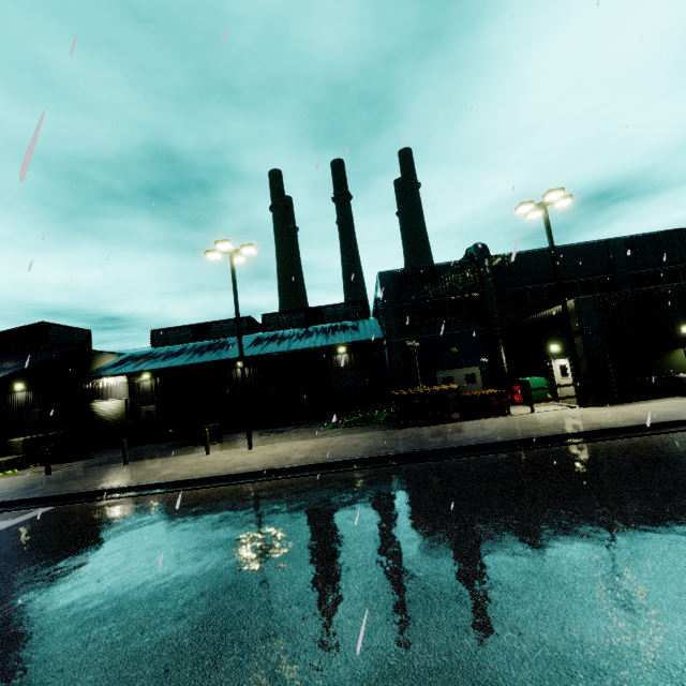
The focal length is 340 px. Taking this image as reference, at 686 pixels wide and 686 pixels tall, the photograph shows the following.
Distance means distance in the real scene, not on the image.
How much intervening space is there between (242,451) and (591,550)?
45.3ft

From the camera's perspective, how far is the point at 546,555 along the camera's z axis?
4.94 m

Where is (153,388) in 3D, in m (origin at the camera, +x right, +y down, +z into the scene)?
(-17.89, 4.31, 32.44)

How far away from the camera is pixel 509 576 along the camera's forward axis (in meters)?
4.58

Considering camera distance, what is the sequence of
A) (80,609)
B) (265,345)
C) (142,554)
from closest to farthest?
(80,609), (142,554), (265,345)

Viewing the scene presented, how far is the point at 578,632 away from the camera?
3510mm

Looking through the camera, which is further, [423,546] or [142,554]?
[142,554]

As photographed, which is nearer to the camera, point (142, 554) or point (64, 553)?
point (142, 554)

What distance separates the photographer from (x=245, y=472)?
11.5 m

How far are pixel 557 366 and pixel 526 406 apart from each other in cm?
284

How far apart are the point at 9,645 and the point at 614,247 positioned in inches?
1259

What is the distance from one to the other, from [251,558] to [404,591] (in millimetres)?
2861

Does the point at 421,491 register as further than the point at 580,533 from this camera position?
Yes

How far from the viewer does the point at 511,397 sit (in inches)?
815

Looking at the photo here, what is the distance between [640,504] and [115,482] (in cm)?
1535

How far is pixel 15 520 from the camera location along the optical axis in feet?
34.1

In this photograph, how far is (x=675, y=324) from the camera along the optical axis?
15.5m

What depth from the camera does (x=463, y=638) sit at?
3637mm

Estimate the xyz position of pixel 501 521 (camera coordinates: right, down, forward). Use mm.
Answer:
(2847, 3213, 6176)

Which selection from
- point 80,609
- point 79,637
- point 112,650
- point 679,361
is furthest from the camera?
point 679,361

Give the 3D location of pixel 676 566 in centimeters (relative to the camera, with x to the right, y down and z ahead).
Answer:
(422, 282, 433)

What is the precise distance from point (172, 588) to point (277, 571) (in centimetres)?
164

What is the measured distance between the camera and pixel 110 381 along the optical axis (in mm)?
30438
